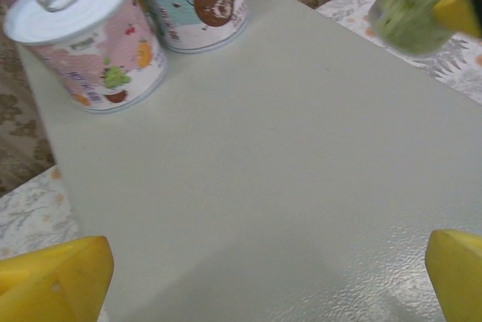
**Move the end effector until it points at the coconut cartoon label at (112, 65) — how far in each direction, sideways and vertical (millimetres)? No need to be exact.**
left by 93; up by 26

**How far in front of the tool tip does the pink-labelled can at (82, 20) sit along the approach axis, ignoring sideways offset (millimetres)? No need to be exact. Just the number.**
115

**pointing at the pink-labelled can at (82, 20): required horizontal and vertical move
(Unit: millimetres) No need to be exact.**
left by 103; up by 52

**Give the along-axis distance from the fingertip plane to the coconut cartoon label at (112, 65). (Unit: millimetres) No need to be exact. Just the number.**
119

